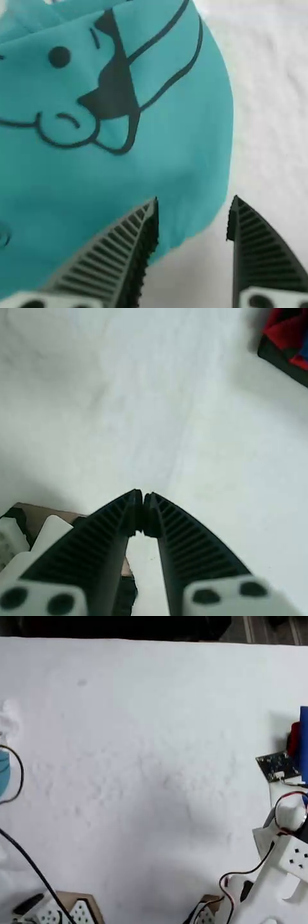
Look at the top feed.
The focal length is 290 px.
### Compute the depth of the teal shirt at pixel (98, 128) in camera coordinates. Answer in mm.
137

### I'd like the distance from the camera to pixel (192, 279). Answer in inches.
7.4

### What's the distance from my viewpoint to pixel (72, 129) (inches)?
5.4

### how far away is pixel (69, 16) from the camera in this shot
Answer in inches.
5.4

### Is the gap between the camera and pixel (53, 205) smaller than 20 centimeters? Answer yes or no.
yes

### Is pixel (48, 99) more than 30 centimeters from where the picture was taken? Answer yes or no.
no

